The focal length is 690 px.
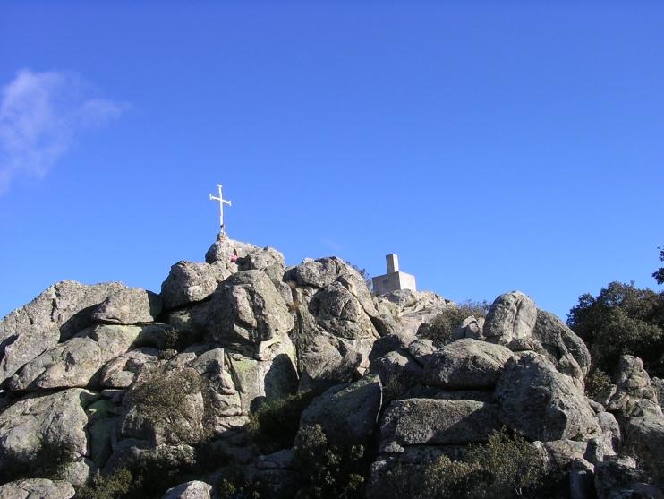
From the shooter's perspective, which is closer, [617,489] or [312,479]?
[617,489]

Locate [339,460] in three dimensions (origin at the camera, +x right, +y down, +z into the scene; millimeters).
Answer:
(218, 6037, 19703)

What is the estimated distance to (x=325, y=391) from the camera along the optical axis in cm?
2394

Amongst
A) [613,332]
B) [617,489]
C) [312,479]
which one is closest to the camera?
[617,489]

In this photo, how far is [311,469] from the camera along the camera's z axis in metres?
19.8

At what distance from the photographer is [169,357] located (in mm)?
27266

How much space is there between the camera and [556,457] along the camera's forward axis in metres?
16.7

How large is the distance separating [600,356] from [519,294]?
486cm

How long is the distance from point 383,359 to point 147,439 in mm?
8489

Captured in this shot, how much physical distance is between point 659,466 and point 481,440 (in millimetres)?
4313

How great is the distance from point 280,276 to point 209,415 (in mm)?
9580

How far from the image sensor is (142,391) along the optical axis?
24.0 metres

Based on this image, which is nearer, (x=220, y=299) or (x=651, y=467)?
(x=651, y=467)

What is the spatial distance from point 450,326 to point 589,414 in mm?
12546

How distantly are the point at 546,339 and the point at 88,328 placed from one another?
19195 mm

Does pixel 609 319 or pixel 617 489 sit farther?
pixel 609 319

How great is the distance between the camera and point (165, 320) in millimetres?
31094

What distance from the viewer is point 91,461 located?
940 inches

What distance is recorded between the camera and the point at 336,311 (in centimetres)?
3039

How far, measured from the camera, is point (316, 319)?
99.2ft

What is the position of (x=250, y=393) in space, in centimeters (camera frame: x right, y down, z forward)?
(-305, 536, 2555)

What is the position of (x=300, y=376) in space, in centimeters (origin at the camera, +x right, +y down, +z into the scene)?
(-123, 492, 2656)

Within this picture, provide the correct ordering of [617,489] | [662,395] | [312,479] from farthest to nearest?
[662,395]
[312,479]
[617,489]
